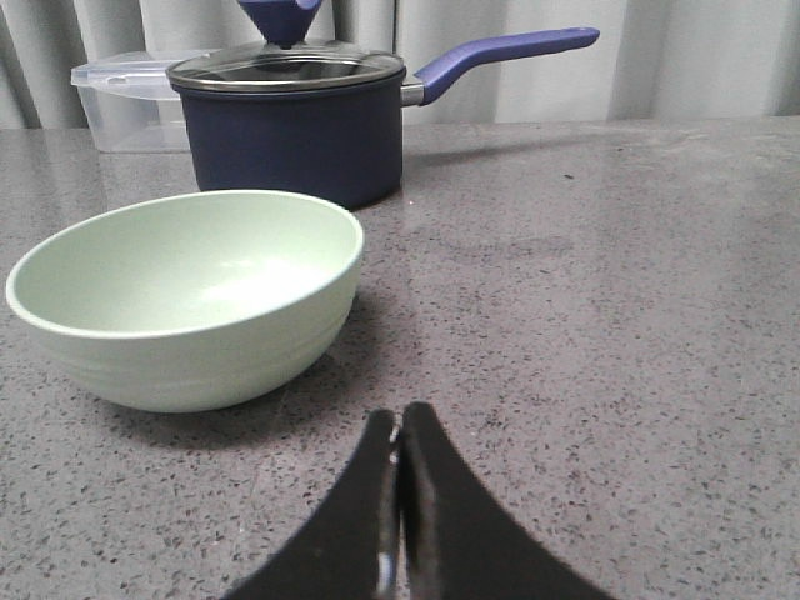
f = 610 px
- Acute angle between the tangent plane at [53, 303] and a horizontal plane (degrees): 70 degrees
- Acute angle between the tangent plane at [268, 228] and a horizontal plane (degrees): 75 degrees
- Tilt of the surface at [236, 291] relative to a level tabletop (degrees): 41 degrees
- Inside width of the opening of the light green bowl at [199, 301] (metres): 0.131 m
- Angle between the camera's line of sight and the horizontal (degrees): 29 degrees
